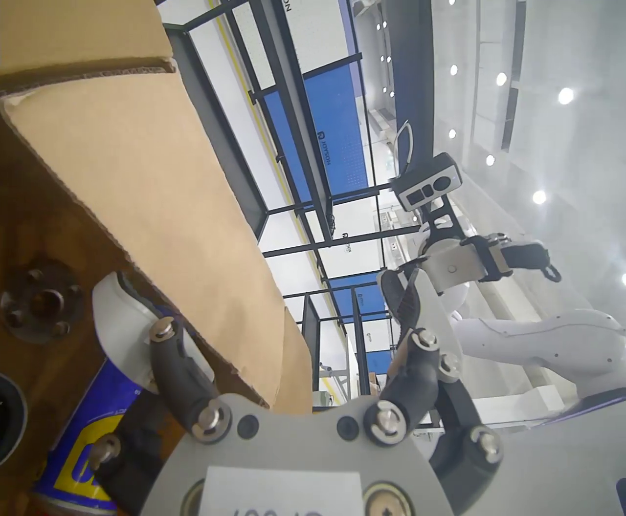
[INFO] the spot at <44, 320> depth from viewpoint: 163 millimetres
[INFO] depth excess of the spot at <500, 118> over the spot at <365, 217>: 583 millimetres
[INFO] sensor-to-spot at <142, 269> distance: 94 millimetres
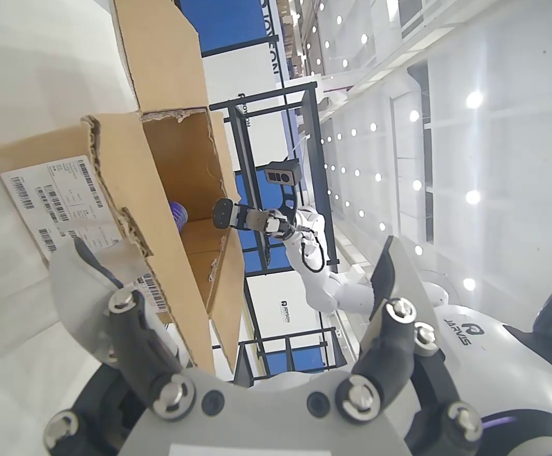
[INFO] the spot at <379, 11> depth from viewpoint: 4389 millimetres
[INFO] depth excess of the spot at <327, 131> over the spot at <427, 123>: 2717 millimetres
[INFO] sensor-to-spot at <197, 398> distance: 56 millimetres
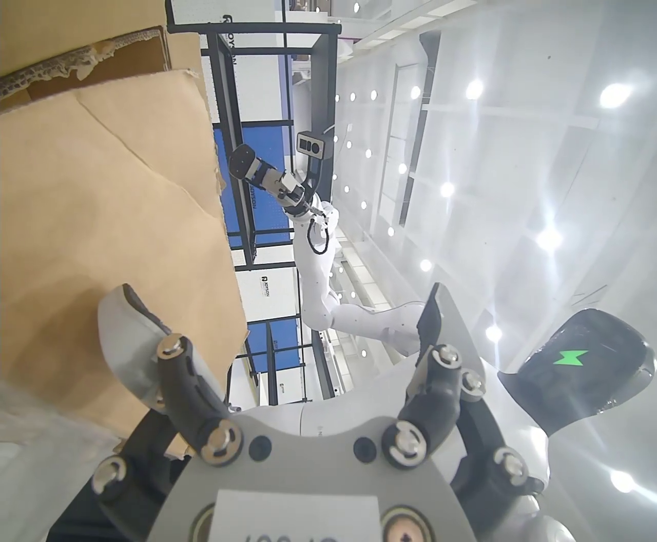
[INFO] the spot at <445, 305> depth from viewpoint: 102 millimetres
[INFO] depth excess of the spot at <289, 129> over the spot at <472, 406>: 2596 millimetres
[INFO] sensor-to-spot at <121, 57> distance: 214 millimetres
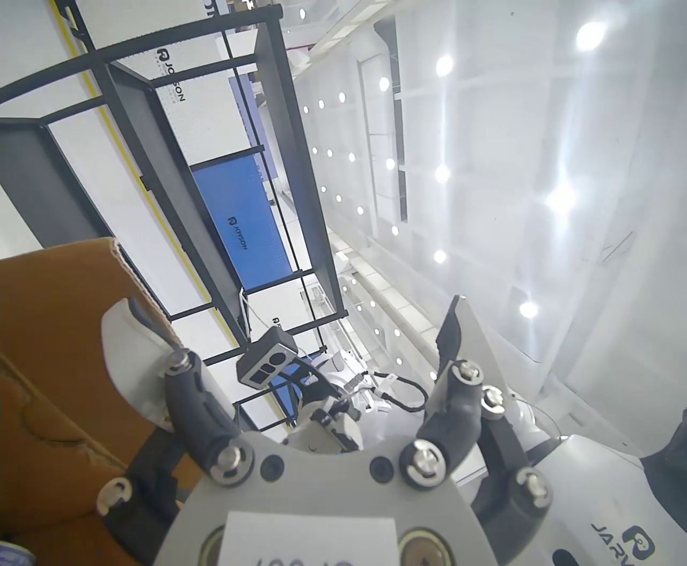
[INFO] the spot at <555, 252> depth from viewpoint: 3619 millimetres
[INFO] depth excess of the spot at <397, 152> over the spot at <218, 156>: 2378 millimetres
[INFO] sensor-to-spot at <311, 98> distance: 5724 millimetres
